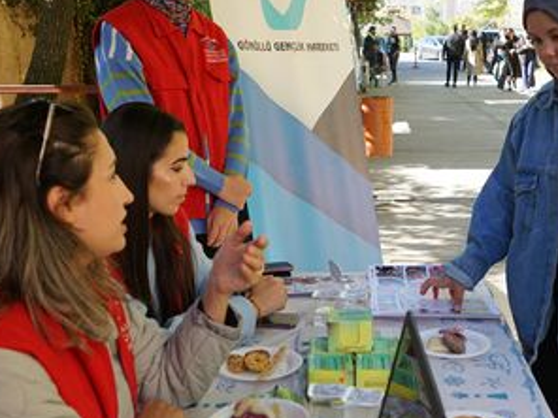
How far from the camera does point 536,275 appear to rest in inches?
84.7

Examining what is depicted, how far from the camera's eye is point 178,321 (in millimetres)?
2152

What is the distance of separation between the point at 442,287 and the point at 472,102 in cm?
1617

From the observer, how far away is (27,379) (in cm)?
124

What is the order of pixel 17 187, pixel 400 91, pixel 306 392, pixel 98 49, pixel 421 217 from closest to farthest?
pixel 17 187 → pixel 306 392 → pixel 98 49 → pixel 421 217 → pixel 400 91

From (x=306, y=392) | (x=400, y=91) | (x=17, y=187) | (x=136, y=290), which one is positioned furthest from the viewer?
(x=400, y=91)

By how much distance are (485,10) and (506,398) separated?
116 ft

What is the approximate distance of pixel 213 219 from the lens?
3.16 m

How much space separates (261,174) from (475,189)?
14.8 feet

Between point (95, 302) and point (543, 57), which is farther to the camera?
point (543, 57)

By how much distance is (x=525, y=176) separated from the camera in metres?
2.19

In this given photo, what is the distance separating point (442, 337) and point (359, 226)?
2.53 m

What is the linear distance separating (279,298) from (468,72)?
23.0m

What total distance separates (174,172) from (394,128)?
11.5 m

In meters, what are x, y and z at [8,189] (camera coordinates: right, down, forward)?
(-0.44, -0.03, 1.36)

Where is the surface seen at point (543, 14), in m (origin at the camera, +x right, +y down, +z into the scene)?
(0.70, -0.52, 1.98)

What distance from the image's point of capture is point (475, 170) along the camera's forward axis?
30.4 feet

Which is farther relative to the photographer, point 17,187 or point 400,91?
point 400,91

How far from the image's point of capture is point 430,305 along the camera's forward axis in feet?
7.78

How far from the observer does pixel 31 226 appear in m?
1.37

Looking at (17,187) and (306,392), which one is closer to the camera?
(17,187)

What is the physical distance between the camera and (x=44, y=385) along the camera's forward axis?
1269mm

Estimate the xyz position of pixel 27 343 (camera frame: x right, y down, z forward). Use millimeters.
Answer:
(-383, 208, 1281)
